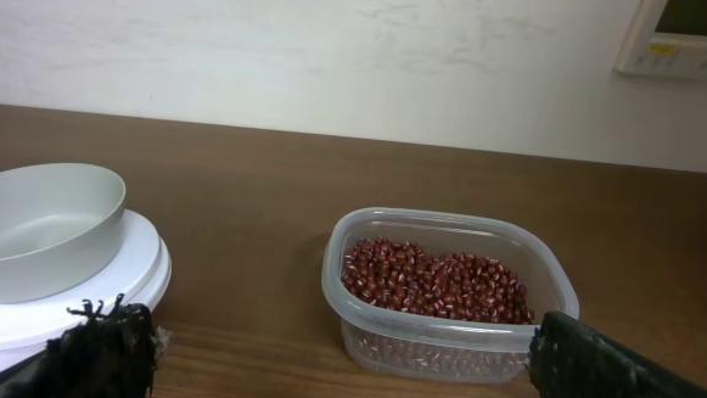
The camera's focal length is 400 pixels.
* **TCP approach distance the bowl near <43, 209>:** 8.0 in
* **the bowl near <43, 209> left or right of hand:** left
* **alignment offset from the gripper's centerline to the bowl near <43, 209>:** left 9.7 in / down 3.1 in
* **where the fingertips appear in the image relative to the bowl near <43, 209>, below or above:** below
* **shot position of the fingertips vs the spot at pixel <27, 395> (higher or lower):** higher
